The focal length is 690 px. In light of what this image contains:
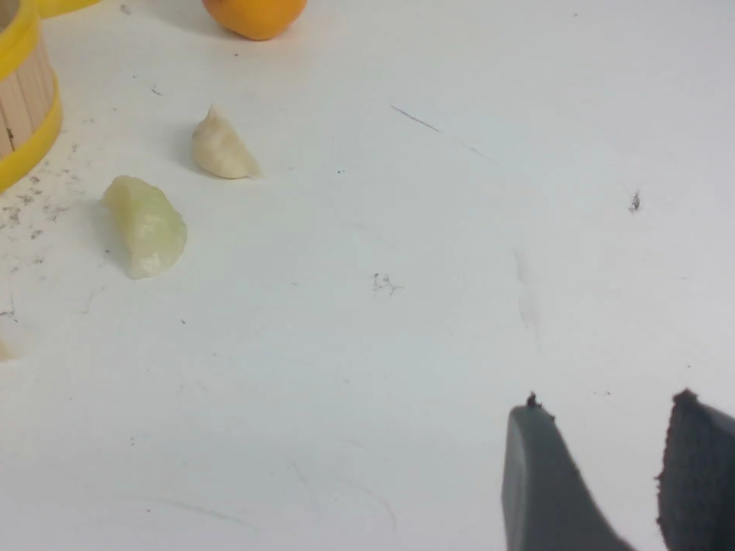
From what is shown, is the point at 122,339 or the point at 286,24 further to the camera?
the point at 286,24

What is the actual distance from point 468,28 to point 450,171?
0.20 meters

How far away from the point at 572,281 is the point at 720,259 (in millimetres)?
79

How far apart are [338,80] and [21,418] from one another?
29.9cm

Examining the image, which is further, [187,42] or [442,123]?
[187,42]

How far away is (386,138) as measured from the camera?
0.41 meters

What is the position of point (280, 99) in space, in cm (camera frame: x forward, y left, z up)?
(43.9, 5.5, 11.1)

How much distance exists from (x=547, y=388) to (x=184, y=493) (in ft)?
0.47

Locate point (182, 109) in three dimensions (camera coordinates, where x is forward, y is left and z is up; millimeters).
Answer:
(423, 113, 101)

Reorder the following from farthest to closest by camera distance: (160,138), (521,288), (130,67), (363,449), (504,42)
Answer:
1. (504,42)
2. (130,67)
3. (160,138)
4. (521,288)
5. (363,449)

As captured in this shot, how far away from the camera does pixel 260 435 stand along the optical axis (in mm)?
252

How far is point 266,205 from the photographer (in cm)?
35.6

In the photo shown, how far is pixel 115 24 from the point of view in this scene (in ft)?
1.66

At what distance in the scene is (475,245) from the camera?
0.34 m

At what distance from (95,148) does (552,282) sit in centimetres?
25.6

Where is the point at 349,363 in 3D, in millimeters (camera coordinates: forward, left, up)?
(281, 7, -36)

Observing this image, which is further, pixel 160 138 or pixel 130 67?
pixel 130 67

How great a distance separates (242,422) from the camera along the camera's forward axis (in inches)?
10.05

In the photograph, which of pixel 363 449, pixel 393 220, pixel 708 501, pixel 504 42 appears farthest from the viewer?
pixel 504 42

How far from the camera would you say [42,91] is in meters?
0.37

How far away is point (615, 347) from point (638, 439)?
4.6 cm

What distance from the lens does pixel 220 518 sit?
0.743 ft

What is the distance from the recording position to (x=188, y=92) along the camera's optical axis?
0.44 m
